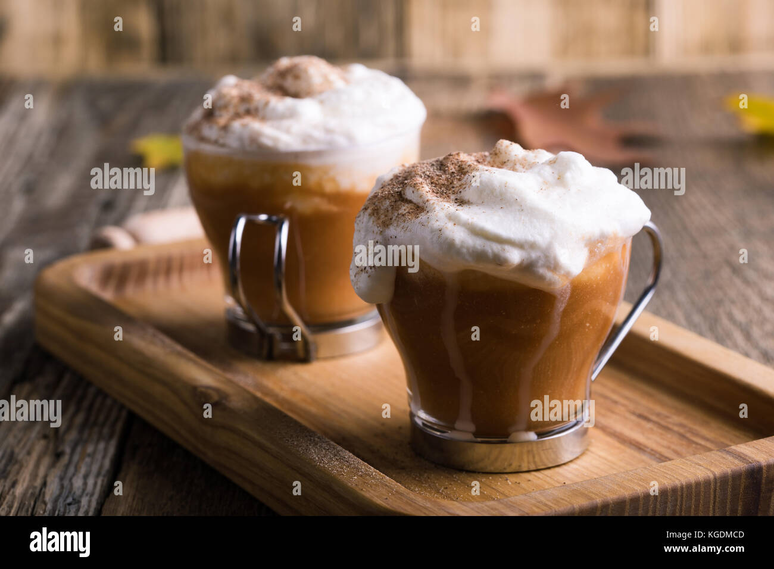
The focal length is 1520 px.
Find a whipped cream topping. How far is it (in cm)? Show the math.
Location: (496, 216)
Edge pixels: (355, 231), (645, 205)
Span in pixels = √((645 - 355)² + (231 - 205)²) = 291 px
True span ≈ 8.9 cm
Distance = focal length × true span / span in pixels = 1520 × 8.9 / 291 = 46.5 cm
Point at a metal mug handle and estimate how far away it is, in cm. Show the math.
Location: (636, 306)
Edge pixels: (593, 379), (659, 232)
Span in pixels = √((659 - 593)² + (379 - 232)²) = 161 px
True span ≈ 5.5 cm
Distance = focal length × true span / span in pixels = 1520 × 5.5 / 161 = 51.9 cm
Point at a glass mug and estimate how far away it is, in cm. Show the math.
Location: (508, 358)
Edge pixels: (410, 407), (657, 282)
Span in pixels = √((657 - 410)² + (407 - 282)²) = 277 px
True span ≈ 8.8 cm
Distance = focal length × true span / span in pixels = 1520 × 8.8 / 277 = 48.3 cm
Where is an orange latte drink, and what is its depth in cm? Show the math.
Location: (497, 284)
Edge pixels: (446, 460), (518, 144)
Span in pixels = √((518 - 446)² + (460 - 144)²) = 324 px
True span ≈ 10.0 cm
Distance = focal length × true span / span in pixels = 1520 × 10.0 / 324 = 46.9 cm
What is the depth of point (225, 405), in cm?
50.7
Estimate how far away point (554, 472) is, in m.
0.488
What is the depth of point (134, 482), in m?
0.511
